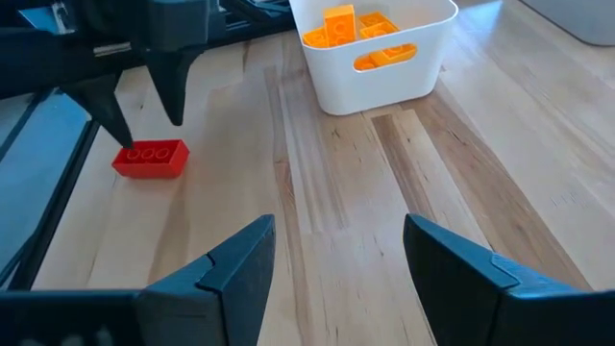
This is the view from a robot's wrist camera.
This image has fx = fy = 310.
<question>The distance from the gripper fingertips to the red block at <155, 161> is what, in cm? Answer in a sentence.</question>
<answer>The straight-line distance between the gripper tips and the red block at <155, 161> is 25.5 cm.</answer>
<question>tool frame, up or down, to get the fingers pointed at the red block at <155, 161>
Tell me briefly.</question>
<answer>Move down.</answer>
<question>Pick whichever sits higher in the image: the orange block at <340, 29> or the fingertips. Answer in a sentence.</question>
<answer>The orange block at <340, 29> is higher in the image.</answer>
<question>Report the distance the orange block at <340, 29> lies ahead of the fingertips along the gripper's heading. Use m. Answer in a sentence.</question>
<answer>Measured along the approach axis, the fingertips are short of the orange block at <340, 29> by 0.268 m.</answer>
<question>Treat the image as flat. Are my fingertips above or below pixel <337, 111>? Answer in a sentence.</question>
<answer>In the image, the fingertips are below pixel <337, 111>.</answer>
